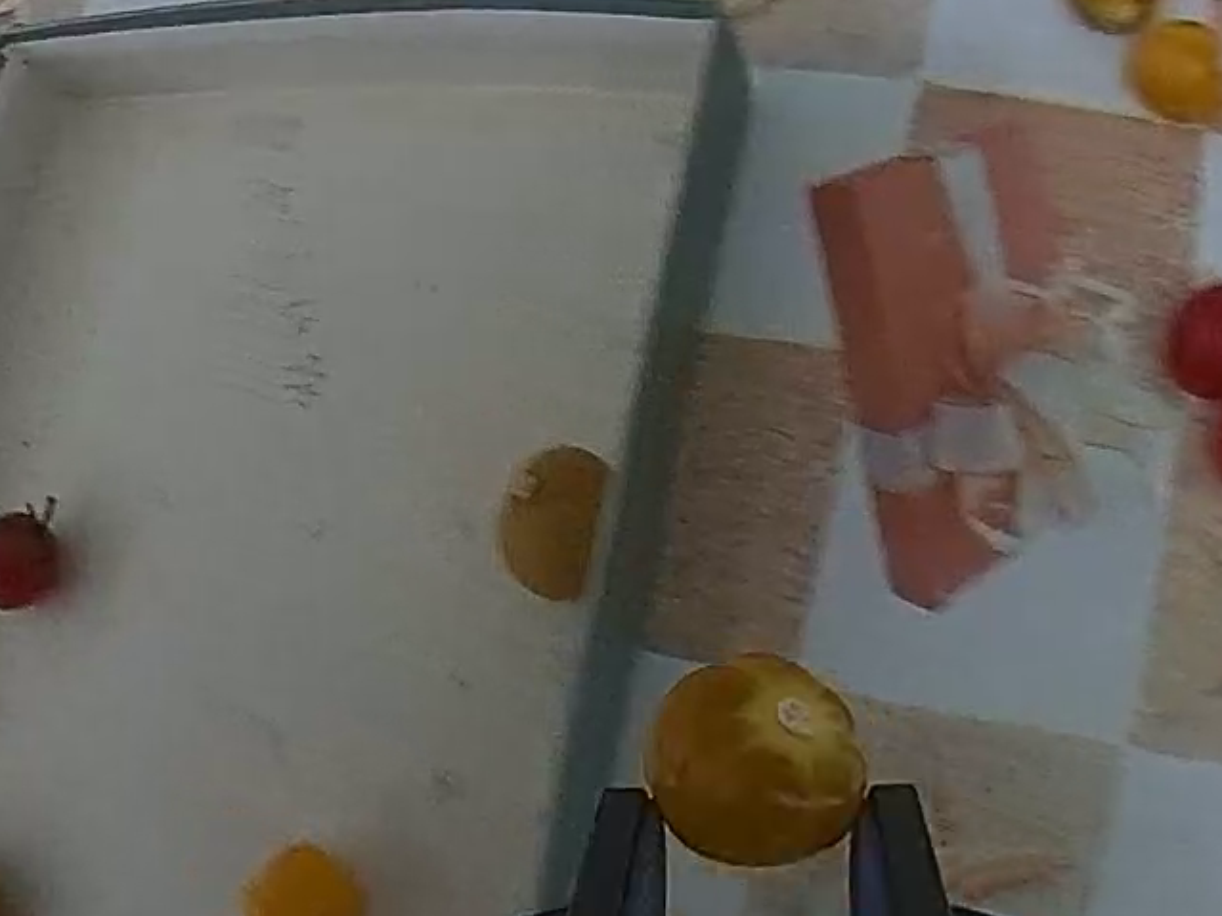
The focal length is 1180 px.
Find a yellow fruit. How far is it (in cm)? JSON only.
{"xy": [756, 762], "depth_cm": 11.5}
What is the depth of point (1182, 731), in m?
0.208
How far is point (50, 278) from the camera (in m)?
0.271
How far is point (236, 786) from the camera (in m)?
0.232
